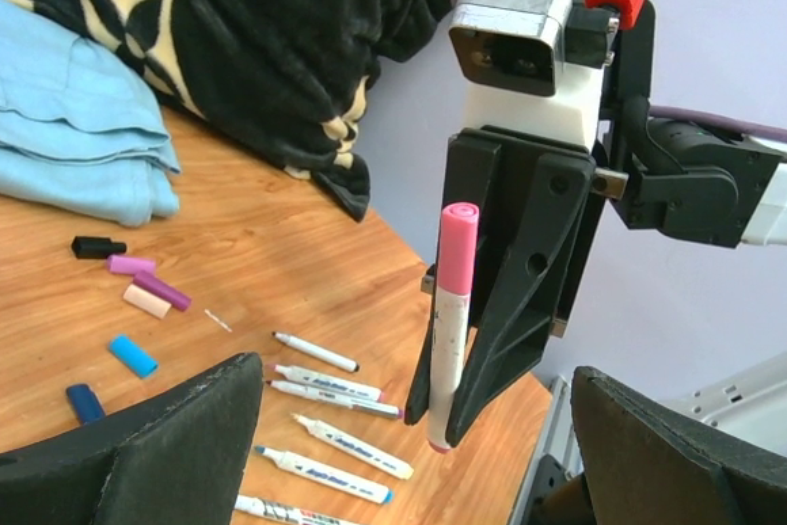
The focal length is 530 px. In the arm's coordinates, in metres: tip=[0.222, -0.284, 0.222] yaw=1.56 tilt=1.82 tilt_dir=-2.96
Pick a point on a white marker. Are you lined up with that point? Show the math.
White marker: pixel (322, 430)
Going straight down, the gripper lands: below the image
Error right in the image ≈ 0.060 m
Error up in the image ≈ 0.171 m
Image right, in the arm's axes = (cos(yaw), sin(yaw)) = (cos(1.56), sin(1.56)) = (0.011, 1.000)
Image up, in the arm's axes = (-sin(yaw), cos(yaw)) = (-1.000, 0.011)
Move = error right · image right + error up · image up = 0.060 · (0.011, 1.000) + 0.171 · (-1.000, 0.011) = (-0.170, 0.062) m
New position = tip + move = (0.222, -0.284) + (-0.170, 0.062) = (0.052, -0.222) m
Distance to move = √((-0.170)² + 0.062²) = 0.181 m
Lined up (within 0.02 m)? 0.181 ≥ 0.02, so no
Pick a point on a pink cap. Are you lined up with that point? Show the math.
Pink cap: pixel (457, 234)
Going straight down, the gripper lands: below the image
Error right in the image ≈ -0.003 m
Error up in the image ≈ 0.042 m
Image right, in the arm's axes = (cos(yaw), sin(yaw)) = (cos(1.56), sin(1.56)) = (0.011, 1.000)
Image up, in the arm's axes = (-sin(yaw), cos(yaw)) = (-1.000, 0.011)
Move = error right · image right + error up · image up = -0.003 · (0.011, 1.000) + 0.042 · (-1.000, 0.011) = (-0.042, -0.003) m
New position = tip + move = (0.222, -0.284) + (-0.042, -0.003) = (0.180, -0.287) m
Distance to move = √((-0.042)² + (-0.003)²) = 0.042 m
Lined up (within 0.02 m)? 0.042 ≥ 0.02, so no
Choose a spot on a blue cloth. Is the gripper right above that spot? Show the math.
Blue cloth: pixel (72, 137)
Going straight down, the gripper lands: below the image
Error right in the image ≈ -0.209 m
Error up in the image ≈ 0.286 m
Image right, in the arm's axes = (cos(yaw), sin(yaw)) = (cos(1.56), sin(1.56)) = (0.011, 1.000)
Image up, in the arm's axes = (-sin(yaw), cos(yaw)) = (-1.000, 0.011)
Move = error right · image right + error up · image up = -0.209 · (0.011, 1.000) + 0.286 · (-1.000, 0.011) = (-0.288, -0.206) m
New position = tip + move = (0.222, -0.284) + (-0.288, -0.206) = (-0.066, -0.490) m
Distance to move = √((-0.288)² + (-0.206)²) = 0.354 m
Lined up (within 0.02 m)? 0.354 ≥ 0.02, so no
